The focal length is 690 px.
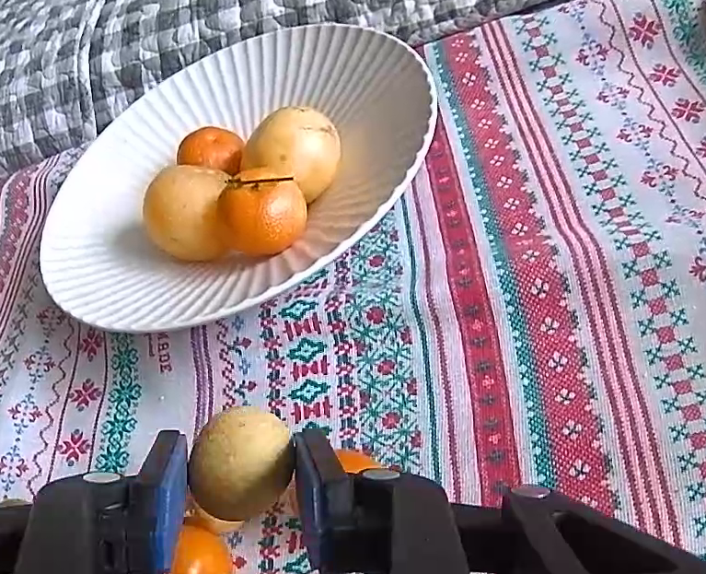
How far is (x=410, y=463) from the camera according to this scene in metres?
0.228

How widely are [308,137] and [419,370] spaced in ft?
0.385

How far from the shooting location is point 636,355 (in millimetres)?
224

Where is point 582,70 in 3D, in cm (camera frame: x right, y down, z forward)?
(11.8, -10.6, 31.9)

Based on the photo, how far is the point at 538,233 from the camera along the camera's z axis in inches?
10.65

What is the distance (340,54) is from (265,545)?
0.247 meters

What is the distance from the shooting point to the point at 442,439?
0.754 feet

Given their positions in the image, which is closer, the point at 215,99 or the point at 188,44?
the point at 215,99

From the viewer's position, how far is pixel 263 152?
11.84 inches

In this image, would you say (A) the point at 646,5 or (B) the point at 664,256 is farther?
(A) the point at 646,5

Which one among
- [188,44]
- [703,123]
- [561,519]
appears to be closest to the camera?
[561,519]

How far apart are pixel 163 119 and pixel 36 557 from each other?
345 millimetres

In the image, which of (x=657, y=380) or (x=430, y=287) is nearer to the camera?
(x=657, y=380)

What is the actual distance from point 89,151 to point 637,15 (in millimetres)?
308

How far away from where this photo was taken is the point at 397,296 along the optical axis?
0.260 meters

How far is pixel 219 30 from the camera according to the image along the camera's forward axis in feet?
1.344

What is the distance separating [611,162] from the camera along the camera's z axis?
27.9cm

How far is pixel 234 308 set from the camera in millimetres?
245

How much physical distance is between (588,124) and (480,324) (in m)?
0.117

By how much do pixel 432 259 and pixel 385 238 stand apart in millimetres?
28

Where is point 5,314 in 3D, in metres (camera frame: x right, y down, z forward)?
(-0.198, 0.016, 0.356)

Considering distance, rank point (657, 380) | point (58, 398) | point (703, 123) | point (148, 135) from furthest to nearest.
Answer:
point (148, 135) → point (58, 398) → point (703, 123) → point (657, 380)

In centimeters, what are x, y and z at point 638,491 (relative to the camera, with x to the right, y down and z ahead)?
(8.9, 6.1, 19.1)
